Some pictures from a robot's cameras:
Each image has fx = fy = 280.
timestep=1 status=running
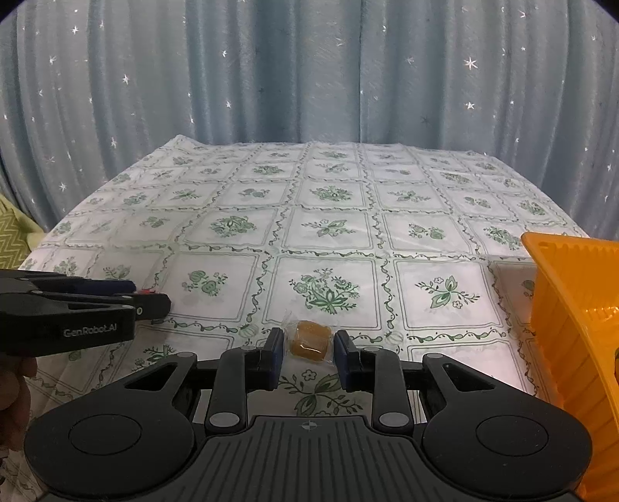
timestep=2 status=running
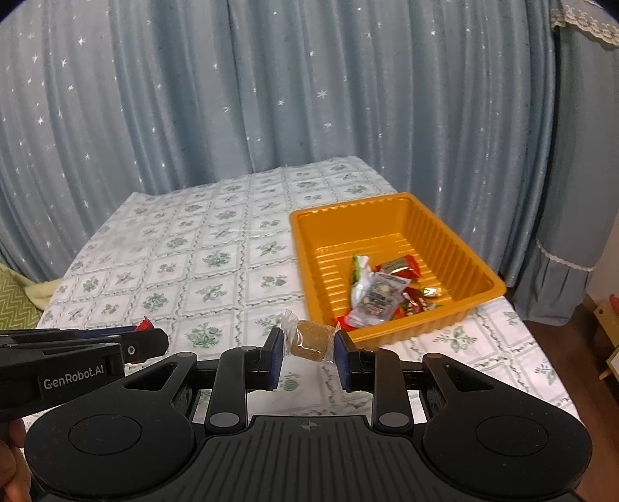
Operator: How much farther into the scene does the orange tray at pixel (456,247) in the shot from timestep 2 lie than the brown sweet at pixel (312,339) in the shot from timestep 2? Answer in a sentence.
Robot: Depth difference is 20.0 cm.
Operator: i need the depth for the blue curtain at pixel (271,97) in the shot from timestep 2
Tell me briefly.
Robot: 78.8 cm, roughly.
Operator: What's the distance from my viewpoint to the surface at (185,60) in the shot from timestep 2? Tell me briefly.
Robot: 68.5 cm or so.
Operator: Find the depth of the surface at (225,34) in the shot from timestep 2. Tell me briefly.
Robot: 59.9 cm, roughly.
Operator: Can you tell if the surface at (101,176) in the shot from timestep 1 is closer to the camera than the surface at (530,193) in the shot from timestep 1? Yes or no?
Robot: no
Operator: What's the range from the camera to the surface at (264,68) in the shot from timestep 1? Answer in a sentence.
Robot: It's about 55.1 cm away.
